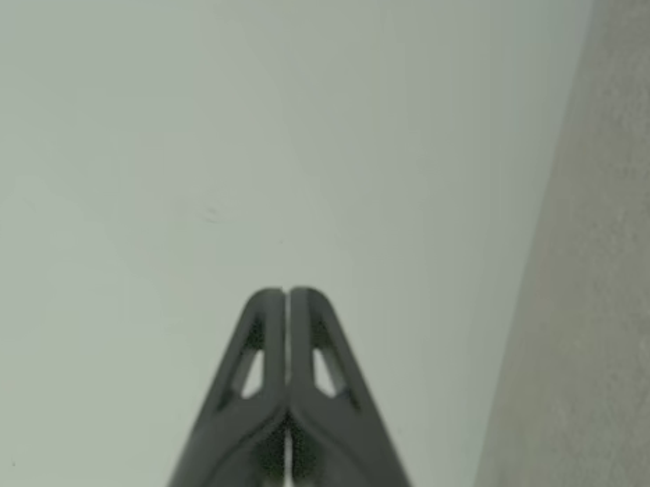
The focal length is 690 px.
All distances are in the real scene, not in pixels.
**What's the straight distance from pixel (27, 433) over to pixel (487, 110)?**
52.5 cm

**Compute the depth of pixel (27, 433) in camera coordinates.**
65.2 cm

**Distance of pixel (61, 231) from the lens?**
55.6 cm

**Distance of pixel (390, 170) from the lens?**
54.0 cm

**Say the depth of pixel (137, 195).**
54.3 cm

**What's the camera depth reading for pixel (487, 110)?**
52.7 cm

**How far off is pixel (61, 231) from pixel (329, 100)?**
24.6 cm

**What's the camera's distance to pixel (114, 248)?**
56.6 cm

